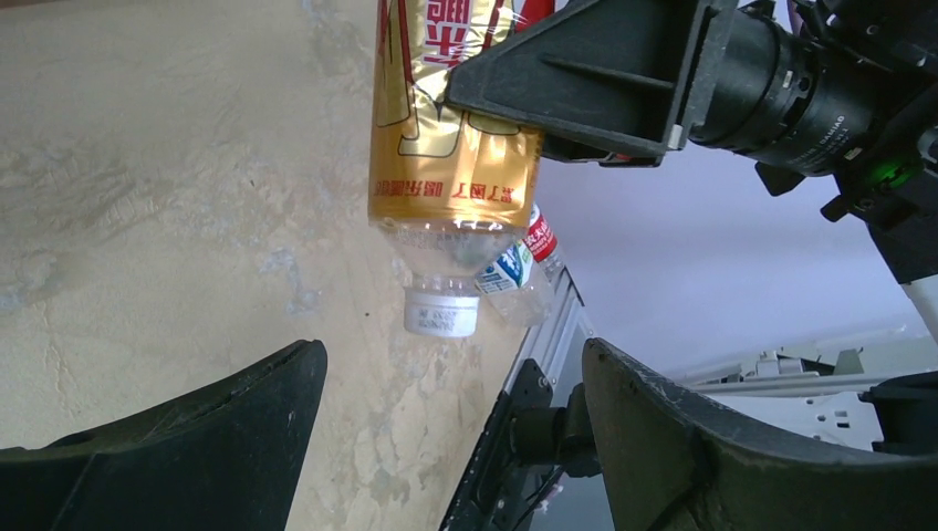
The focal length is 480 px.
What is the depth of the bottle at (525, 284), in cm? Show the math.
Actual size ≈ 7.1 cm
Endpoints: (497, 309), (542, 270)
Size in the image = √((542 - 497)² + (309 - 270)²) = 60 px
Depth = focal length · actual size / size in the image = 480 · 7.1 / 60 = 56.8 cm
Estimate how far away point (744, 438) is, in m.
0.073
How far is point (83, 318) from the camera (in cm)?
26.1
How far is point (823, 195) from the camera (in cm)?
56.0
